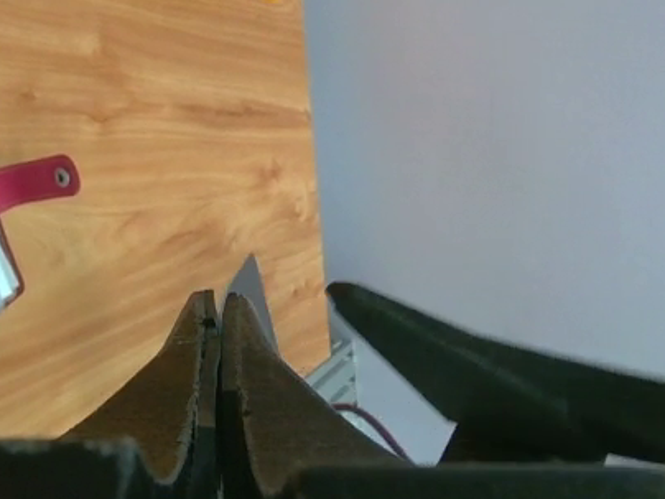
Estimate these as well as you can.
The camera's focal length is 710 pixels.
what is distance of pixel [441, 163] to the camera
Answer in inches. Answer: Roughly 30.1in
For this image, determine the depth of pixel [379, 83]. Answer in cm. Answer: Roughly 77.0cm
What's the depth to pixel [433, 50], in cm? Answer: Roughly 74.8cm
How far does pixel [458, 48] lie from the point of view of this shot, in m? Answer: Roughly 0.740m
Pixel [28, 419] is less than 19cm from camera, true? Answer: No
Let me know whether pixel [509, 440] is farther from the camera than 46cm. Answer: No
